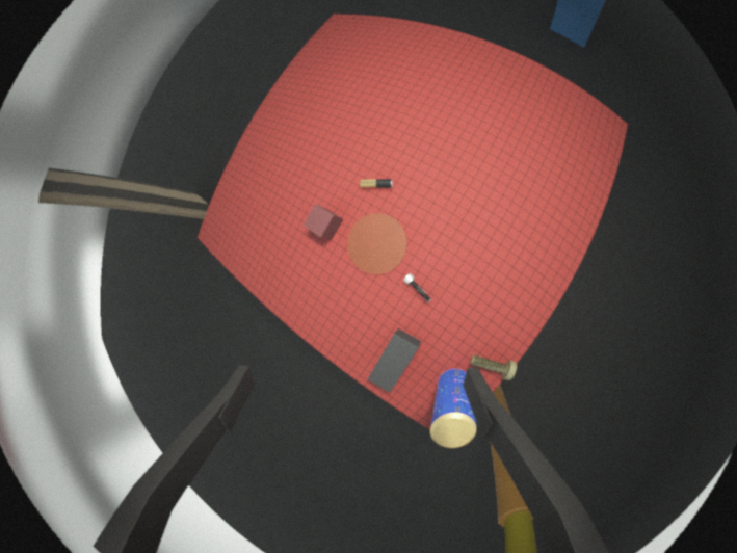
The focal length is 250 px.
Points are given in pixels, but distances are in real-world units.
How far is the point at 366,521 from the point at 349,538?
450 millimetres

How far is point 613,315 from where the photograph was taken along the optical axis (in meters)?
0.74

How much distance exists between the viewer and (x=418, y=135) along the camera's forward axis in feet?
1.17

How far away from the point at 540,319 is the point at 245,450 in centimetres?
213.6

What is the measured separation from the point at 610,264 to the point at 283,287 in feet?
4.12

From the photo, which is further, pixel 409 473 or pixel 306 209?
pixel 409 473

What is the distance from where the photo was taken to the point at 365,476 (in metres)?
1.16

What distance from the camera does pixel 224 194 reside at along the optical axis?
494 millimetres

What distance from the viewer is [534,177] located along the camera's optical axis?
304 millimetres

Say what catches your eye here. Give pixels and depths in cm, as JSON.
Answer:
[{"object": "battery", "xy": [376, 183], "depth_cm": 36.8}, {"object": "can", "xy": [452, 412], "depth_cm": 23.8}, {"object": "block", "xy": [394, 360], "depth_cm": 35.3}, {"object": "coaster", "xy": [376, 243], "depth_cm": 38.4}, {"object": "bolt", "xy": [417, 287], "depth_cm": 36.1}]

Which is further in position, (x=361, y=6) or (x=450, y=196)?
(x=361, y=6)

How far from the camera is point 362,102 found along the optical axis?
381 millimetres

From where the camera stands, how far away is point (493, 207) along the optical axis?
32.9cm

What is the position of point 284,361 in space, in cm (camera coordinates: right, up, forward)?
(-45.8, -46.1, 126.4)

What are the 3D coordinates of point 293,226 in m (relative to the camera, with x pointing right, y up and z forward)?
(-0.135, 0.091, 0.434)

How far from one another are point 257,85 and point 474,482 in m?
2.81

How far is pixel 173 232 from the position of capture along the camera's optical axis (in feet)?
5.21

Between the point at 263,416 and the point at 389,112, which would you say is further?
the point at 263,416
